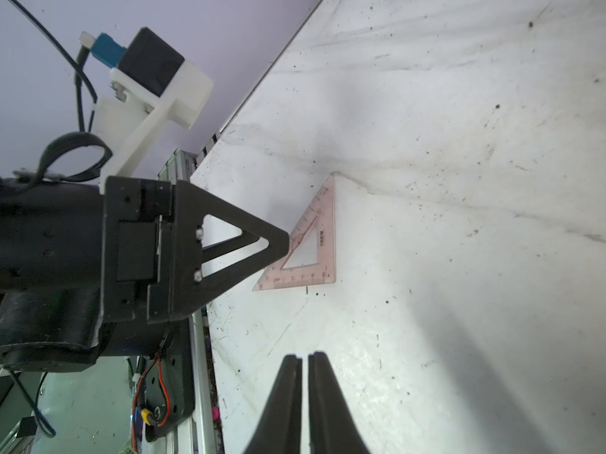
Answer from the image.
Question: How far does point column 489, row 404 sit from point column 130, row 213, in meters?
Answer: About 0.19 meters

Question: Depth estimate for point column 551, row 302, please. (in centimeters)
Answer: About 11 centimeters

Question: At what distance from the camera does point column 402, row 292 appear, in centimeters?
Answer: About 15 centimeters

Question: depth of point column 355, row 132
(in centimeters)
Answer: About 22 centimeters

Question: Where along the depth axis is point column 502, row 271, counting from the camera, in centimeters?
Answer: About 13 centimeters

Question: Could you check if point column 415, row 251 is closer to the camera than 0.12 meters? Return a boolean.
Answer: False

